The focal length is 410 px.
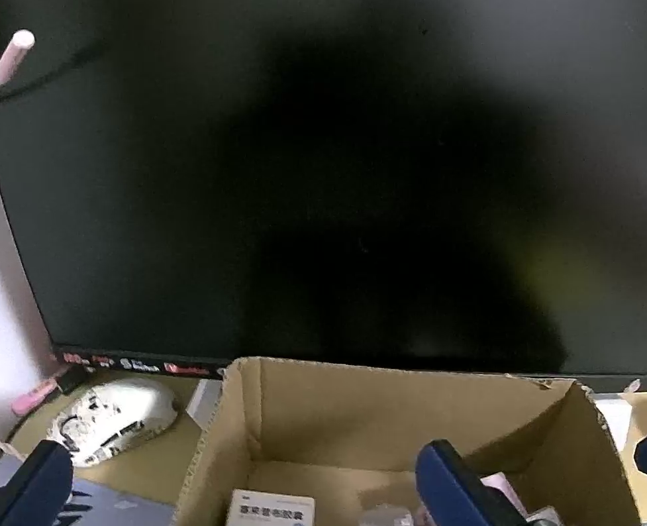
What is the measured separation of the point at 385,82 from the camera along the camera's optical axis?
6.39 inches

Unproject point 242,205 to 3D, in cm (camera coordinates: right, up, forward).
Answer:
(-3.7, 2.8, 18.9)

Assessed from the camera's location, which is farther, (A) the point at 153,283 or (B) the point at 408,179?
(A) the point at 153,283

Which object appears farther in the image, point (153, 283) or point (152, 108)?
point (153, 283)

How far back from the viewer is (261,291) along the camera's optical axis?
214 millimetres

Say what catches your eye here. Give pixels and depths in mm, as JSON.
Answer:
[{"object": "speckled mouse", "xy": [118, 419], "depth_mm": 269}, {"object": "dark monitor", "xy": [350, 124], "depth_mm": 172}, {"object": "open cardboard box", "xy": [383, 416], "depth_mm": 247}]

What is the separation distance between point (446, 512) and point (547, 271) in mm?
165

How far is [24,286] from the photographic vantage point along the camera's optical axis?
33.6cm

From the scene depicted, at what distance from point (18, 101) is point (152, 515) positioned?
10.83 inches

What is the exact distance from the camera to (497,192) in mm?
186

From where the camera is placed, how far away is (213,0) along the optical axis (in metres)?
0.14

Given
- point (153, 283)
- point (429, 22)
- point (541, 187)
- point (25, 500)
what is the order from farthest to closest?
point (153, 283)
point (541, 187)
point (429, 22)
point (25, 500)

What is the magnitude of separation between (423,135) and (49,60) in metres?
0.17

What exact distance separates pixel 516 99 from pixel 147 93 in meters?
0.17

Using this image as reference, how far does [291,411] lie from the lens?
249 mm

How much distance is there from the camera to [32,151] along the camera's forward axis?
167 millimetres

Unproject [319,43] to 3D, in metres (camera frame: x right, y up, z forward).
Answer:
(0.002, 0.092, 0.154)

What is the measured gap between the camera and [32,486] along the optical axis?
0.06 metres
